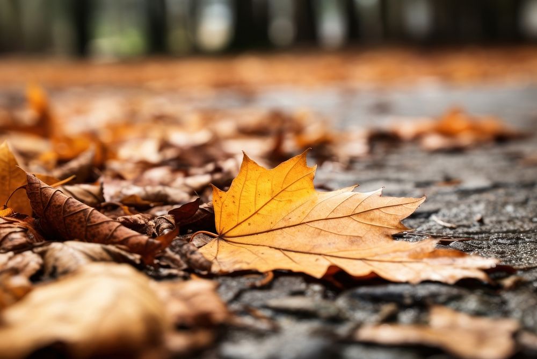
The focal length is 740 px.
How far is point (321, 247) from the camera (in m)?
0.329
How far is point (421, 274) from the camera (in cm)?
31.5
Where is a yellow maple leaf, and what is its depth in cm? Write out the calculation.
Location: (323, 230)
Edges: (215, 208), (494, 264)
Size in pixels = √((494 - 215)² + (264 - 208)²) = 285 px
Real size ≈ 13.0 cm
Distance = focal length · real size / size in pixels = 740 · 13.0 / 285 = 33.8 cm
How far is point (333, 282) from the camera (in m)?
0.318
